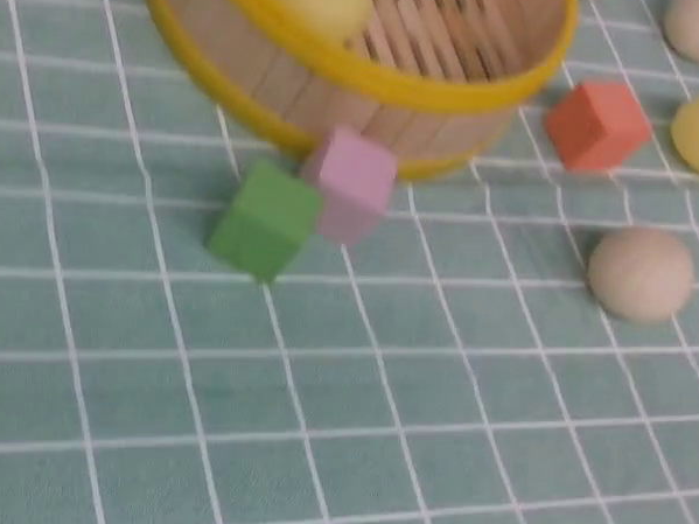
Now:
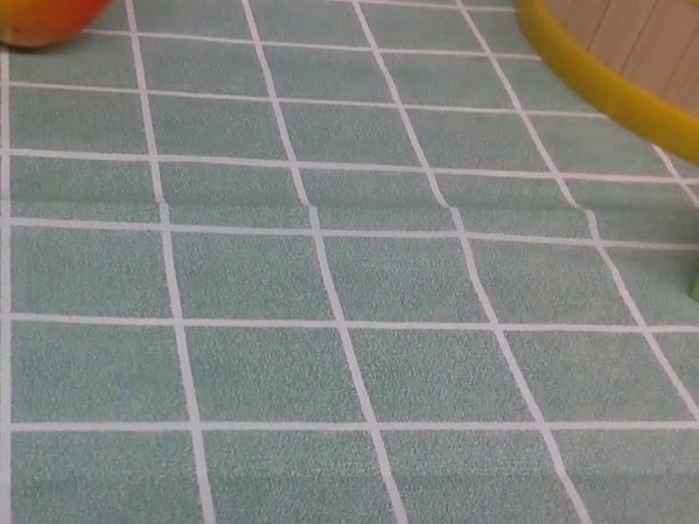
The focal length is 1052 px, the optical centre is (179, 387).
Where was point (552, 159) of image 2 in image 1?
[134, 119]
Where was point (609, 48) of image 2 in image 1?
[190, 24]
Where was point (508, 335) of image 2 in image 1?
[65, 281]
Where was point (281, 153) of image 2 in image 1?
out of view
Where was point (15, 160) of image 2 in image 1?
out of view
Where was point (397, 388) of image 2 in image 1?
out of view
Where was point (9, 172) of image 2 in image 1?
out of view
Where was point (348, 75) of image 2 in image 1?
out of view
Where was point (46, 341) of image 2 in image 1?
out of view
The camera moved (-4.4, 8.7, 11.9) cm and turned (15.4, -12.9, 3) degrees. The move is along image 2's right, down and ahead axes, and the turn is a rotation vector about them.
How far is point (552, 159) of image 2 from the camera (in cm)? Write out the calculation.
Same point in image 1: (134, 119)
Lens distortion: small
Corrected for the turn = (134, 119) rotated by (-15.4, 12.9, -3) degrees = (366, 403)
Parallax in y = 403 - 159 = 244 px
Pixels from centre = 403 - 387 = 16 px
Depth = (focal length * move down - pixels from centre * move ahead) / parallax = (1052 * 8.7 - 16 * 11.9) / 244 = (9152.4 - 190.4) / 244 = 8962 / 244 = 36.7 cm
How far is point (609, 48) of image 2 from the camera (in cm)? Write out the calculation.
Same point in image 1: (190, 24)
Lens distortion: small
Corrected for the turn = (190, 24) rotated by (-15.4, 12.9, -3) degrees = (414, 310)
Parallax in y = 310 - 48 = 262 px
Pixels from centre = 310 - 387 = -77 px
Depth = (focal length * move down - pixels from centre * move ahead) / parallax = (1052 * 8.7 - (-77) * 11.9) / 262 = (9152.4 - (-916.3)) / 262 = 10068.7 / 262 = 38.4 cm
